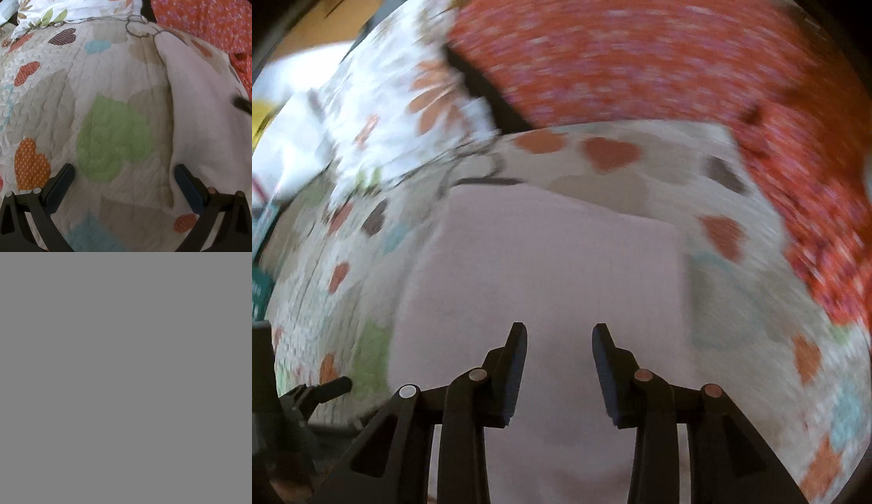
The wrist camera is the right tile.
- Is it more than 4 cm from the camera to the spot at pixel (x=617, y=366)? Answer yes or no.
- yes
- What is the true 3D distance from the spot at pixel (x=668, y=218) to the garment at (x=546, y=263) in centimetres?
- 13.9 cm
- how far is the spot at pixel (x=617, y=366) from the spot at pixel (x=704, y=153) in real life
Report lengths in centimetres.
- 35.0 cm
